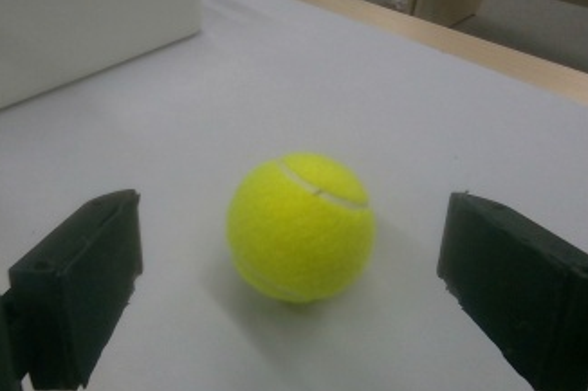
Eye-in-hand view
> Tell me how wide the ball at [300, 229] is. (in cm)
The ball at [300, 229]: about 6.2 centimeters.
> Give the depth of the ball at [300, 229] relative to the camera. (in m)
About 0.153 meters.
